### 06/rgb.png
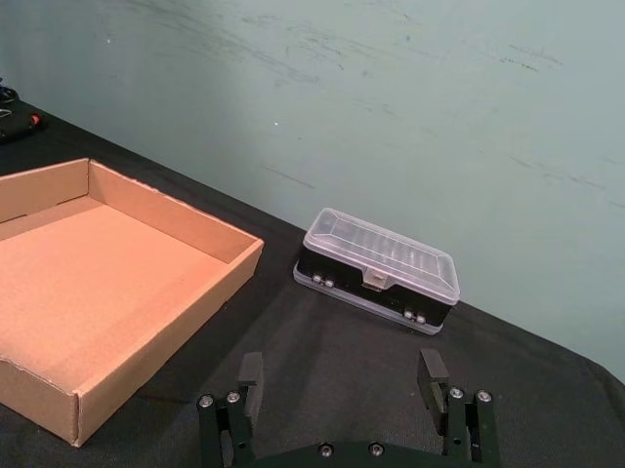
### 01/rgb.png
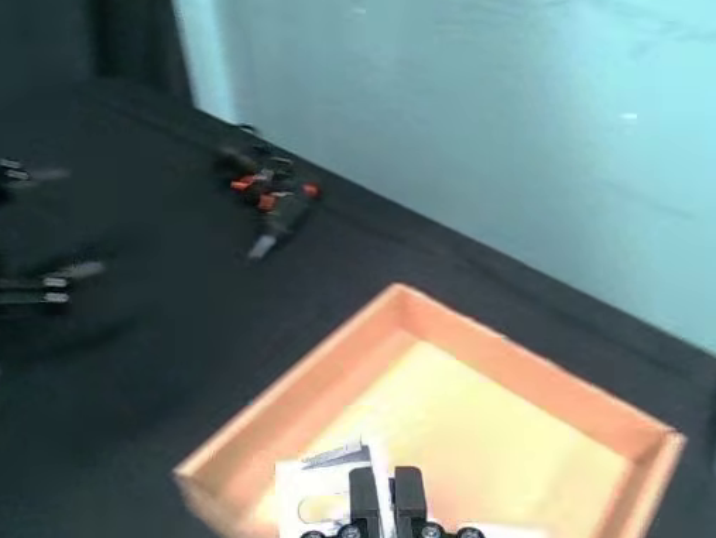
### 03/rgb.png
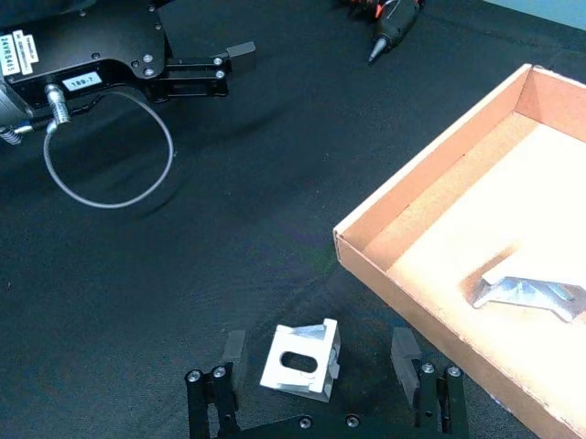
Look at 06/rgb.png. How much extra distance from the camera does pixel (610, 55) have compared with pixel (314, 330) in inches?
My estimate is 7.6 inches.

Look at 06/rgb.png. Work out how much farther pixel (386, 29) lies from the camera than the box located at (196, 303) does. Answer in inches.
13.8 inches, approximately.

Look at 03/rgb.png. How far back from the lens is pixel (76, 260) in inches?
10.9 inches.

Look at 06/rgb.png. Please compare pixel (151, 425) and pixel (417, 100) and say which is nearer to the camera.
Pixel (151, 425) is nearer the lens.

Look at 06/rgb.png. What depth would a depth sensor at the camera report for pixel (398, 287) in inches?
Roughly 14.3 inches.

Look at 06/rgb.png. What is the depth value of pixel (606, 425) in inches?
Close to 13.8 inches.

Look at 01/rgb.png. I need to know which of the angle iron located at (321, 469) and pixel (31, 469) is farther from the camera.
Pixel (31, 469) is the farther one.

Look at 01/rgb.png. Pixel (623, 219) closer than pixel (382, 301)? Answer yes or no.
no

